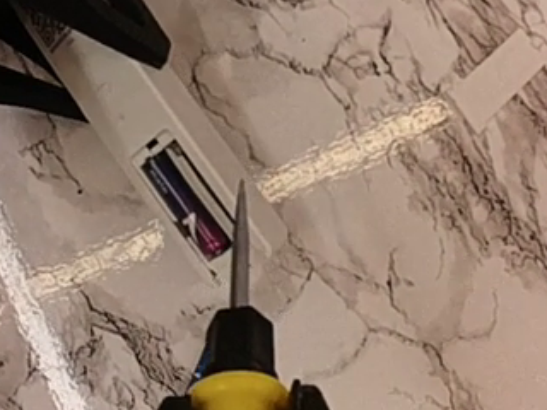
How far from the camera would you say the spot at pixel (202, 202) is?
~22 centimetres
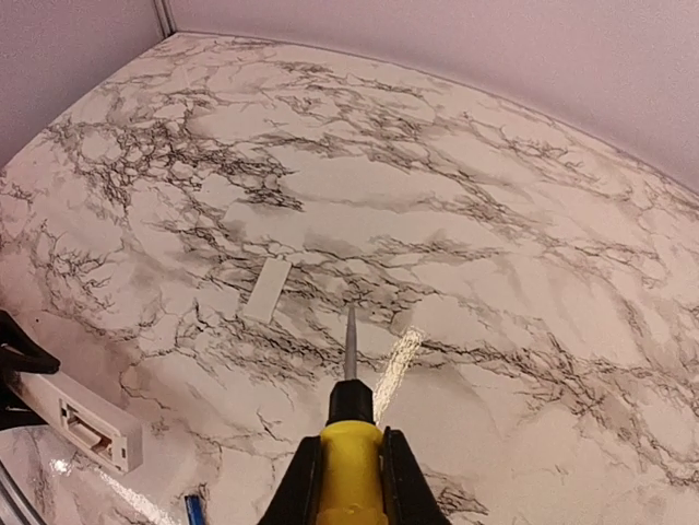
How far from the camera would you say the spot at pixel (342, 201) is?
~37 centimetres
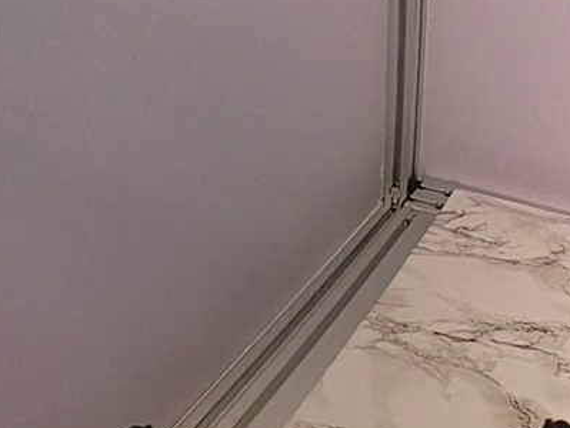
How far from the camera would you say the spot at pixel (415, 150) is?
~53 centimetres
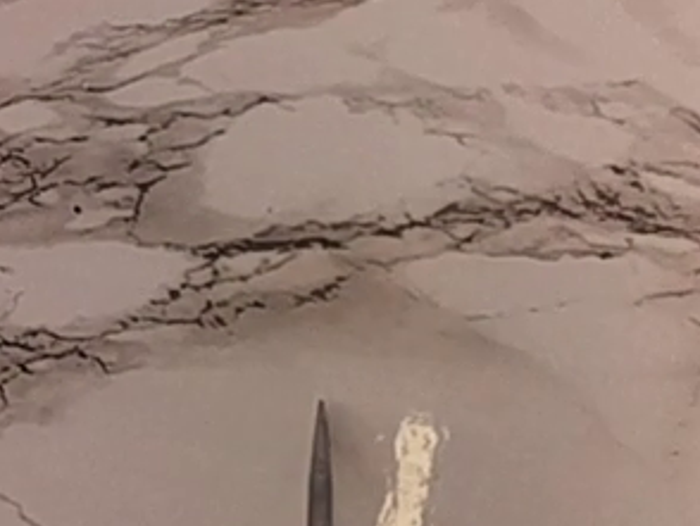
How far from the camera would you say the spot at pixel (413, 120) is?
~20 centimetres
